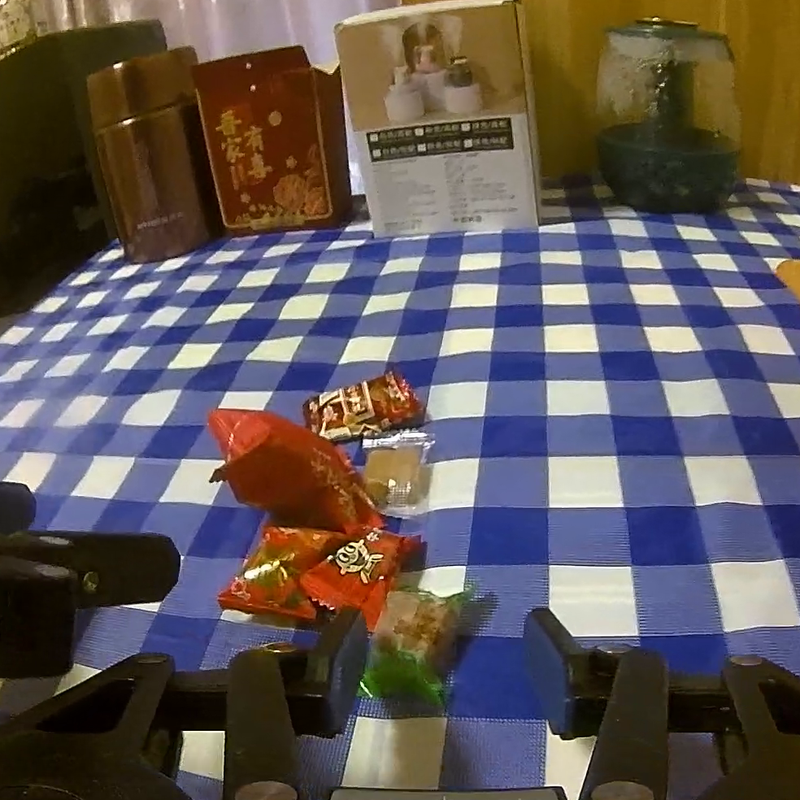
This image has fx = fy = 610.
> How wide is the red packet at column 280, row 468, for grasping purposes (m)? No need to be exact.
Around 0.03 m, I'd say.
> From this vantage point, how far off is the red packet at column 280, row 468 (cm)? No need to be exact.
Roughly 20 cm.
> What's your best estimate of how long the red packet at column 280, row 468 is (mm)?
It's 73 mm long.
